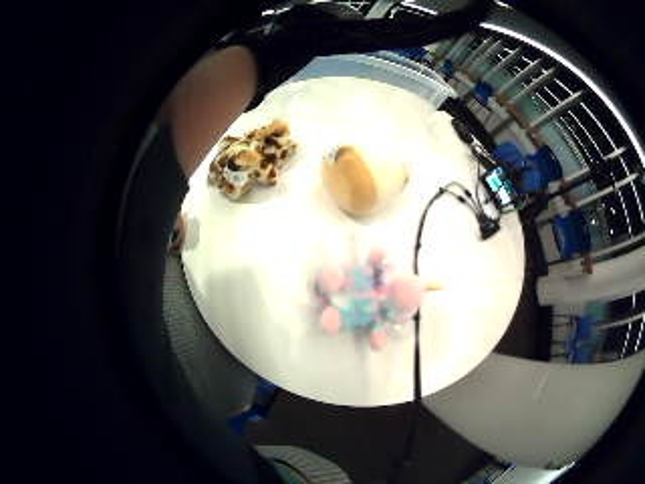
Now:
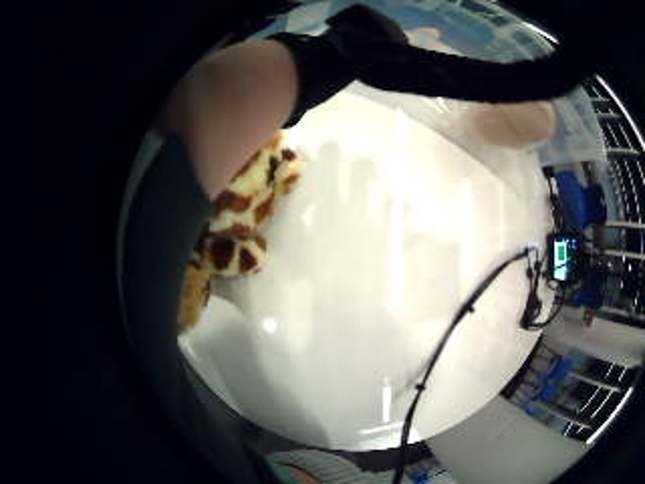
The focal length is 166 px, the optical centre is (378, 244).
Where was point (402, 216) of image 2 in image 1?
hidden
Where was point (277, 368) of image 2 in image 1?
[271, 260]
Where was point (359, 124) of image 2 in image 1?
[318, 130]
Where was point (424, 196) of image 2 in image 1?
hidden
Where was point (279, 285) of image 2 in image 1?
[282, 197]
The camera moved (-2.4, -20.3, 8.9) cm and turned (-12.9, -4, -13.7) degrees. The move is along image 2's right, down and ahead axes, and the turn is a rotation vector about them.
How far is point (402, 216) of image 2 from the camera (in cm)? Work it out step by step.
In image 1: hidden, so can't triangulate
Estimated depth: about 15.6 cm
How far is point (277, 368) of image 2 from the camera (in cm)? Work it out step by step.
In image 1: (271, 260)
Lens distortion: too large to triangulate
Estimated depth: about 12.9 cm
